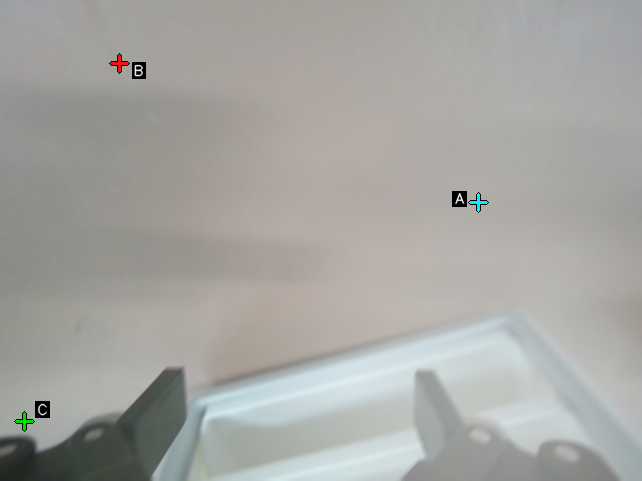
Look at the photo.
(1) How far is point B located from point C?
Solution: Around 336 mm.
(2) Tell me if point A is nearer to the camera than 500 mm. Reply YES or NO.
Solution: YES.
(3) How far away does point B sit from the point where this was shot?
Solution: Around 231 mm.
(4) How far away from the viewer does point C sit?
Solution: Around 356 mm.
